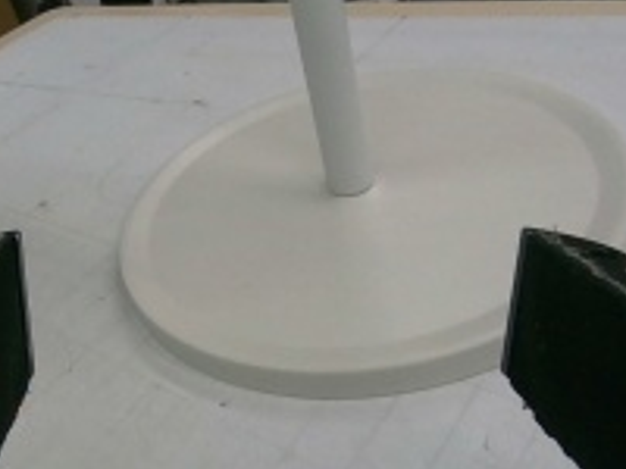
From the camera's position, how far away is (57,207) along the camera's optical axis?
0.356 metres

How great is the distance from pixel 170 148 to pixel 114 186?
0.040m

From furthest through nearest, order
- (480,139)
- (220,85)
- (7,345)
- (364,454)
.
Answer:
1. (220,85)
2. (480,139)
3. (364,454)
4. (7,345)

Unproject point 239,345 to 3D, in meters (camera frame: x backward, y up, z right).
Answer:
(-0.231, -0.038, -0.026)

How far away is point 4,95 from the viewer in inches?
20.37

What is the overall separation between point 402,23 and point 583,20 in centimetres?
10.5

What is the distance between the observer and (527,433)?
0.200m

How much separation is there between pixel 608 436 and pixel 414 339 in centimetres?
13.2

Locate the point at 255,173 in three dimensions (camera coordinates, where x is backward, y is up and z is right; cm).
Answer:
(-31.8, 2.8, -2.8)

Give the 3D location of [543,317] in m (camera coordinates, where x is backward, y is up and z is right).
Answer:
(-0.101, -0.012, 0.031)

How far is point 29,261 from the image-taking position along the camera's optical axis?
31.8 cm

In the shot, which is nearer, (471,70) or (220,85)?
(471,70)

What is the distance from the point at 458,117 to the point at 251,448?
182 mm

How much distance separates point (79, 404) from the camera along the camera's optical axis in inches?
9.30

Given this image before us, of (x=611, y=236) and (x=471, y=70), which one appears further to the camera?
(x=471, y=70)

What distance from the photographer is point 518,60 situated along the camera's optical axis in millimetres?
377

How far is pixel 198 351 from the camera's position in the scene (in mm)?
234

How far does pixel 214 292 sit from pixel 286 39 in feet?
0.895

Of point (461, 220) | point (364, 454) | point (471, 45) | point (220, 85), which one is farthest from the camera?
point (220, 85)

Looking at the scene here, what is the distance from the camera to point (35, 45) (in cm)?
60.5

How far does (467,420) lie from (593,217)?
0.292ft

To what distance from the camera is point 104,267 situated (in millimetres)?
302

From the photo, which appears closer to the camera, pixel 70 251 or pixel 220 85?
pixel 70 251
